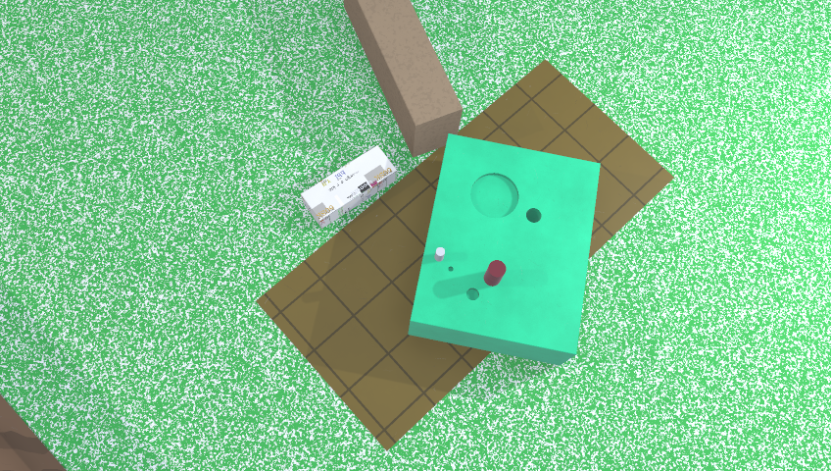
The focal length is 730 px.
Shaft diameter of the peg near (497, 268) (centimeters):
1.7
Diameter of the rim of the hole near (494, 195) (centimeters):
5.2
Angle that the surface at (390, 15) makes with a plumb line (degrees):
90
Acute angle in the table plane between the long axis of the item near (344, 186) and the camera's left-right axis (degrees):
36
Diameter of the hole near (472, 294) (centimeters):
1.3
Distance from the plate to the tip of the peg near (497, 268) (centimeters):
3.6
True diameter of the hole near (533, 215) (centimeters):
1.6
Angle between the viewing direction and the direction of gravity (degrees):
19
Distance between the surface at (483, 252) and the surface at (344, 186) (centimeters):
18.0
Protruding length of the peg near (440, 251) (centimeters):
2.0
